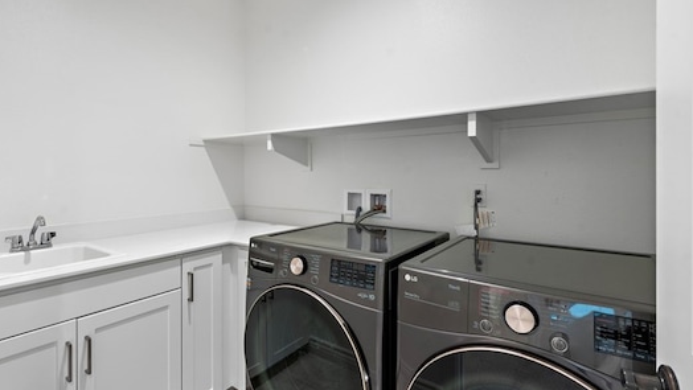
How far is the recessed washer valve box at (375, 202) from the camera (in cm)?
188.6
